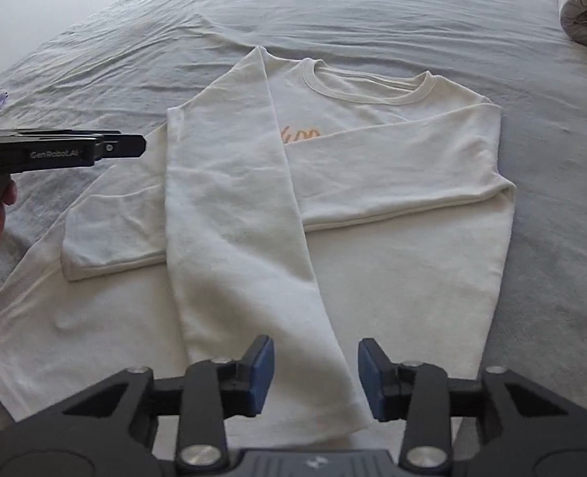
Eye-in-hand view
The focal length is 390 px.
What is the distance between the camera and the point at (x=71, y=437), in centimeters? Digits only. 5
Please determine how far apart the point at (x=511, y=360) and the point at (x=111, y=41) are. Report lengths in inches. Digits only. 36
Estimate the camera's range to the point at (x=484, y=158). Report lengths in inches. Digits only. 11
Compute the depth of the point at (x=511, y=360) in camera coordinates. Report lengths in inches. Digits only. 7
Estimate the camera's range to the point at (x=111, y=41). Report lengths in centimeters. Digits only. 72
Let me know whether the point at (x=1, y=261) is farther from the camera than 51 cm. No.
